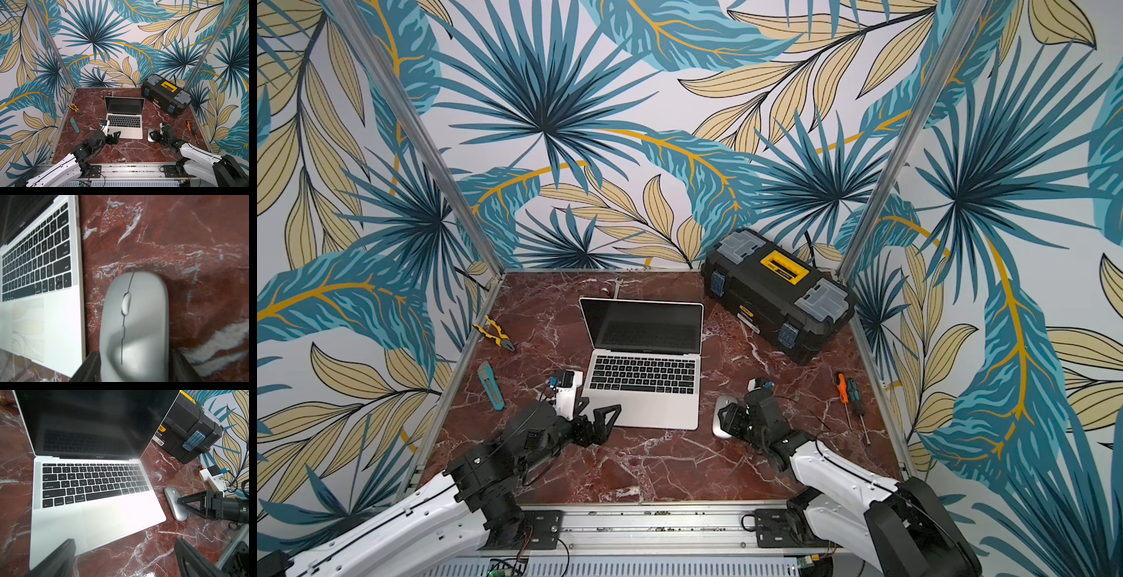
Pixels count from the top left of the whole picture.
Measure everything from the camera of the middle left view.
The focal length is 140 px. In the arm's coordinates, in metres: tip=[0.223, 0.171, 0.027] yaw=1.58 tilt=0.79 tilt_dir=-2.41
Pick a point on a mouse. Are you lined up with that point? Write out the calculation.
Mouse: pixel (134, 321)
Where the gripper would land if it went straight down: (135, 358)
Error right in the image ≈ 0.001 m
Error up in the image ≈ 0.024 m
Image right, in the arm's axes = (cos(yaw), sin(yaw)) = (cos(1.58), sin(1.58)) = (-0.009, 1.000)
Image up, in the arm's axes = (-sin(yaw), cos(yaw)) = (-1.000, -0.009)
Move = error right × image right + error up × image up = 0.001 × (-0.009, 1.000) + 0.024 × (-1.000, -0.009) = (-0.024, 0.001) m
Target = tip + move = (0.223, 0.171) + (-0.024, 0.001) = (0.199, 0.172) m
Distance to move = √((-0.024)² + 0.001²) = 0.024 m
Lined up (within 0.02 m)? 0.024 ≥ 0.02, so no
